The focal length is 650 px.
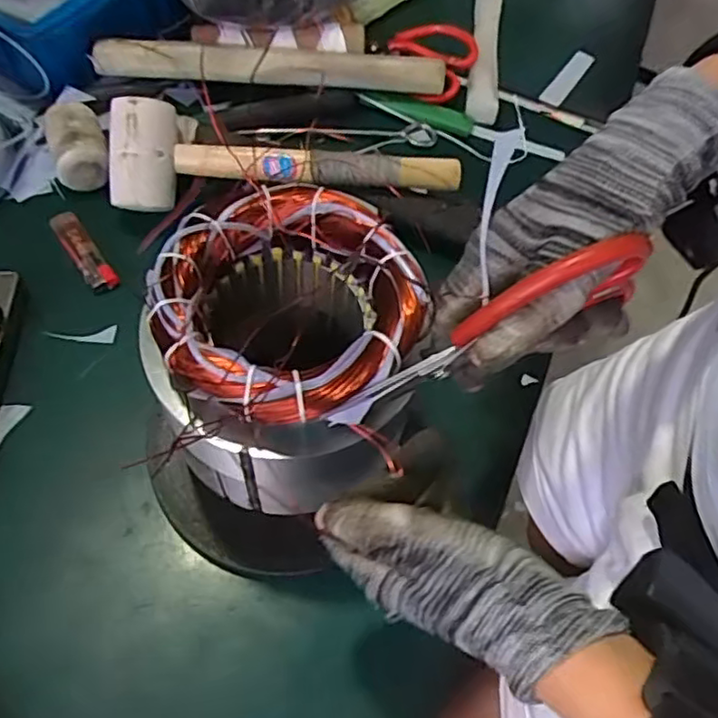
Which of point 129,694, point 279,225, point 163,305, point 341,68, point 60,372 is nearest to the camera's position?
point 163,305

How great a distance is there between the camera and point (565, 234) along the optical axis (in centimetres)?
26.2

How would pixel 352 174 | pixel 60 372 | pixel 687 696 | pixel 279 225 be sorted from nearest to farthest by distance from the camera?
pixel 687 696
pixel 279 225
pixel 60 372
pixel 352 174

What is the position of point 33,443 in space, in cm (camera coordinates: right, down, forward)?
(-23.1, 6.0, 46.1)

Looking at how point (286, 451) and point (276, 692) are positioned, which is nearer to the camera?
point (286, 451)

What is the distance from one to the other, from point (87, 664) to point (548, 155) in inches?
22.94

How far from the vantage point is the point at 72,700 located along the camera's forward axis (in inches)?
15.23

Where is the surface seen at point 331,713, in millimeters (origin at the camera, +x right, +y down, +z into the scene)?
(-17, 222, 406)

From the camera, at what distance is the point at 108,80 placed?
2.002ft

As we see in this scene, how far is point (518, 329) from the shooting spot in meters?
0.266

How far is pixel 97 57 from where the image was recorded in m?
0.599

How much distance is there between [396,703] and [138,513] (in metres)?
0.210

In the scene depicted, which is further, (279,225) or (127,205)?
(127,205)

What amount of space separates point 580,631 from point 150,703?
0.935 feet

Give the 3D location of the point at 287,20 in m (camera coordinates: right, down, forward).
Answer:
(-0.069, -0.328, 0.629)

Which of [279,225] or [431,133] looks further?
[431,133]

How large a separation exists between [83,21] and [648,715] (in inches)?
26.53

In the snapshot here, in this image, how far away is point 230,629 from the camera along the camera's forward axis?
418 mm

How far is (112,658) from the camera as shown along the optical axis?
40.2 cm

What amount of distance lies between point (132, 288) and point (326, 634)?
1.011 ft

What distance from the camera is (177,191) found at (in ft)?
1.792

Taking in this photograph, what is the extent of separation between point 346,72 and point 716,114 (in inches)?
17.21

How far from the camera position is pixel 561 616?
0.243 metres
